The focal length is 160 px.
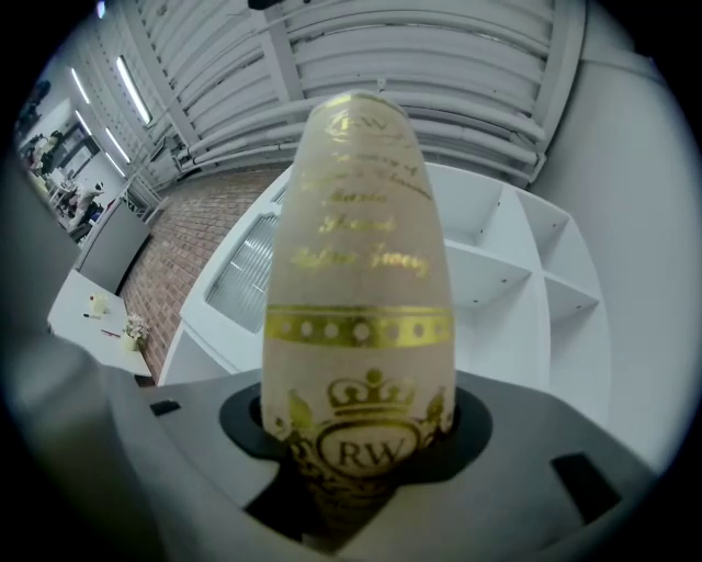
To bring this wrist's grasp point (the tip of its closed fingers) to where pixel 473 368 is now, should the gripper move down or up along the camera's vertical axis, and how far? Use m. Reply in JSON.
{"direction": "down", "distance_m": 0.187}

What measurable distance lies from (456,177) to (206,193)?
2084 mm

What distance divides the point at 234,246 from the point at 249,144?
5.094 feet

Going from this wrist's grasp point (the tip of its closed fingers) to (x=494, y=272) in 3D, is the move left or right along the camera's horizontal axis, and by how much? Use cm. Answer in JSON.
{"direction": "right", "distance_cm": 30.3}

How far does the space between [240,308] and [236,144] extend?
1.833 metres

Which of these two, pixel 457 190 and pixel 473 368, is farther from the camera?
pixel 457 190

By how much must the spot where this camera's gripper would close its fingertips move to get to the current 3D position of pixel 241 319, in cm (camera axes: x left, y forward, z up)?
(18.1, 14.3, -1.7)

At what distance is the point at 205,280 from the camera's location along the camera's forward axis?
29.7 cm

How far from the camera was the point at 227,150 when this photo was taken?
1.206 metres

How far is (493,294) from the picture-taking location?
1.119 ft

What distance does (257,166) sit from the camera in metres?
1.329

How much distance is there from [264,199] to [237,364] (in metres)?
0.405

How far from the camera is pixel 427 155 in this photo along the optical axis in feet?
2.880

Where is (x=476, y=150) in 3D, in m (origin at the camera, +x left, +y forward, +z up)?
(-0.770, 0.721, 0.792)

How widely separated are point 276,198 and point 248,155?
1650 mm

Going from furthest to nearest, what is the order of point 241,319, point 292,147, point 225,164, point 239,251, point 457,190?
point 225,164
point 292,147
point 457,190
point 239,251
point 241,319

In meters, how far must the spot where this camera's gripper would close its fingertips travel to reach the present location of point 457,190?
0.587

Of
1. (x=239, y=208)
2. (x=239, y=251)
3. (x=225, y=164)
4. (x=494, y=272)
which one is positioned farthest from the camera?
(x=225, y=164)

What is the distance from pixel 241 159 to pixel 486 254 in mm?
2267

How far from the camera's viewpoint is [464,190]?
16.90 inches

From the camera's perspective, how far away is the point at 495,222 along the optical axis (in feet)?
1.357

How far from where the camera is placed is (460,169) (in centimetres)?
39.5

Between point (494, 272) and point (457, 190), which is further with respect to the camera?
point (457, 190)

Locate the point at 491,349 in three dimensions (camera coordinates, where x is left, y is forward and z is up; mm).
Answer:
(-334, 308, -168)

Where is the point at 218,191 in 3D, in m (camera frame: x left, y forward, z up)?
(1.262, 1.215, 0.834)

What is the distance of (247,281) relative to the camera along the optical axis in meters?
0.289

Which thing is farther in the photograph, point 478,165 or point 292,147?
point 292,147
